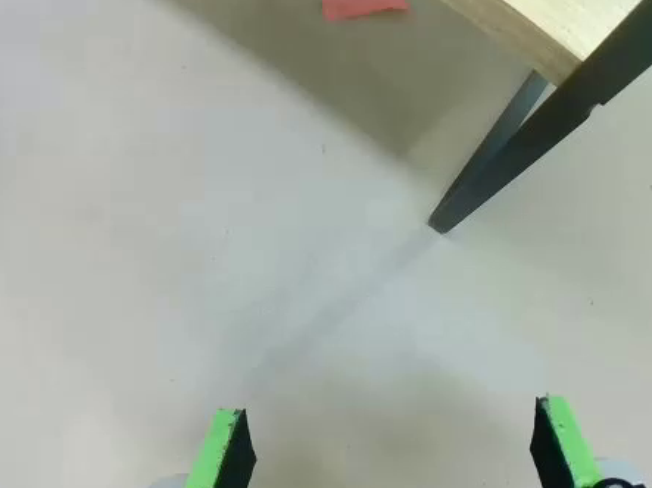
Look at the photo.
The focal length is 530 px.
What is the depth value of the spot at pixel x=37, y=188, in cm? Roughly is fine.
26 cm
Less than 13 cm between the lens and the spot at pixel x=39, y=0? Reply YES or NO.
NO
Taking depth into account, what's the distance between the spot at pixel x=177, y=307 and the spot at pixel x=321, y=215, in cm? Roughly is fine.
8 cm
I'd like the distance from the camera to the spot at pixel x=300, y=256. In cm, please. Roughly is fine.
26 cm
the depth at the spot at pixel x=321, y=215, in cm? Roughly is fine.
26 cm
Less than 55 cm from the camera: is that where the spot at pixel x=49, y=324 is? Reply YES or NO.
YES
